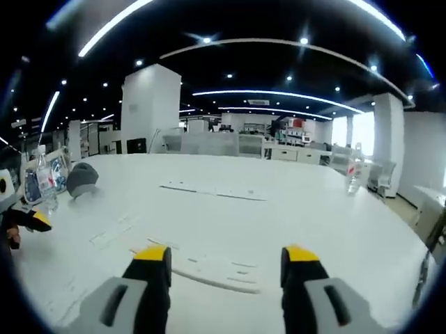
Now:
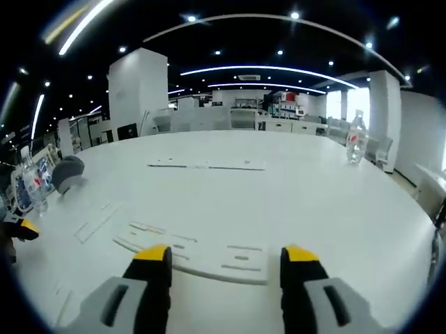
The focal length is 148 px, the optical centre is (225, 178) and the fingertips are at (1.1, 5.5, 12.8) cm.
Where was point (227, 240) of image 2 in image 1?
[231, 258]
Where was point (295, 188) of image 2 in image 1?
[293, 217]
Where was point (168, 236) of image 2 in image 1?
[182, 251]
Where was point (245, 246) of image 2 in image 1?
[245, 264]
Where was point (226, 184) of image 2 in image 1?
[232, 211]
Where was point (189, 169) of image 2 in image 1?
[198, 194]
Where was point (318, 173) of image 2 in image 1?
[316, 204]
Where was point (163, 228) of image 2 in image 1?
[177, 244]
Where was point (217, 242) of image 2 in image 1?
[221, 258]
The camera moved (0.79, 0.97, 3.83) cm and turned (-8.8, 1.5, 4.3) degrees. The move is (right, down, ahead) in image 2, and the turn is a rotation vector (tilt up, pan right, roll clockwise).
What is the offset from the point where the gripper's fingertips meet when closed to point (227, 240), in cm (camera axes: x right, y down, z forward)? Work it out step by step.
In image 1: (231, 258)
Lens distortion: too large to triangulate
Depth: about 14.3 cm
Right of the camera: about 0.3 cm
Down from the camera: about 6.4 cm
Offset = (right, down, depth) - fingertips = (0.3, 6.4, 14.3) - (1.1, 5.5, 12.8) = (-0.8, 0.9, 1.5) cm
Between the fingers? no
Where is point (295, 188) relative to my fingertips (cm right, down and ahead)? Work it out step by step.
In image 1: (293, 217)
Lens distortion: small
Without the rotation = (293, 217) rotated by (8.8, -1.5, -4.3) degrees = (289, 188)
Shift in x = 289 - 295 = -6 px, too small to triangulate
Depth: about 23.4 cm
Right of the camera: about 12.2 cm
Down from the camera: about 1.7 cm
Offset = (right, down, depth) - fingertips = (12.2, 1.7, 23.4) - (1.1, 5.5, 12.8) = (11.1, -3.8, 10.6) cm
Between the fingers? no
